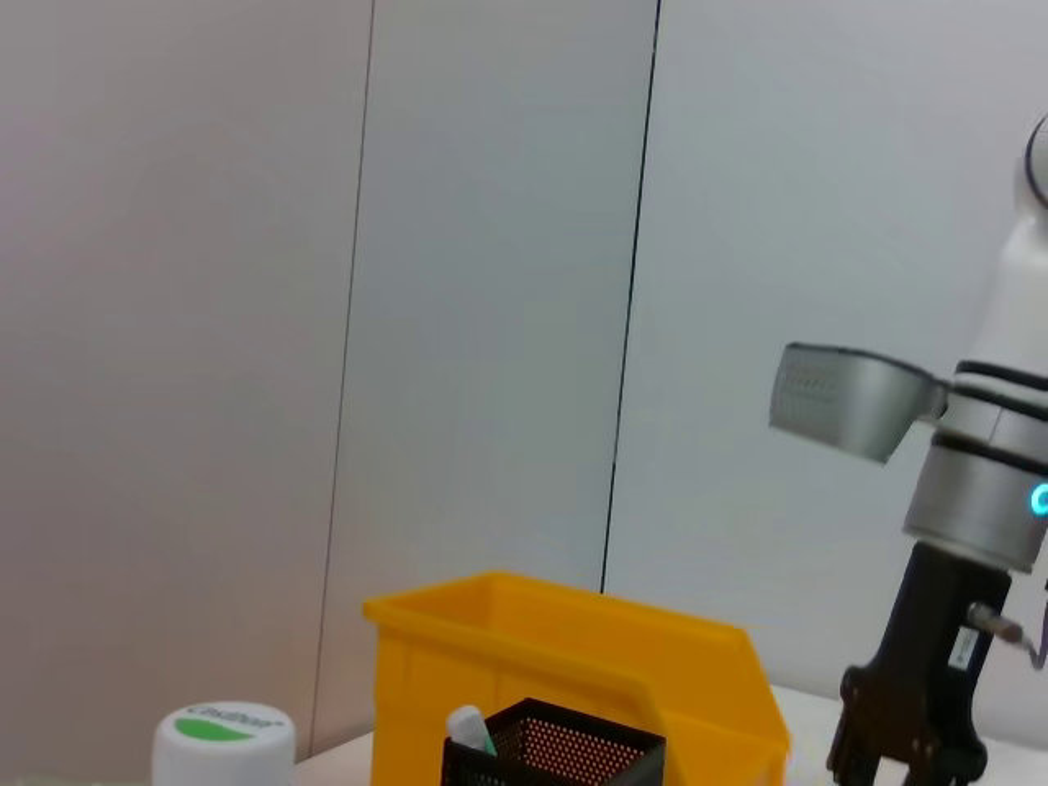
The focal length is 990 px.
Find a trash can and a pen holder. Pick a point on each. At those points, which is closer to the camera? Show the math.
Trash can: at (557, 664), depth ~ 51.0 cm
Pen holder: at (557, 757), depth ~ 46.1 cm
Depths: 46.1 < 51.0
Answer: pen holder
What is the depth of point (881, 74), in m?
0.87
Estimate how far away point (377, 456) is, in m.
0.69
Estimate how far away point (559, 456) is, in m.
0.90
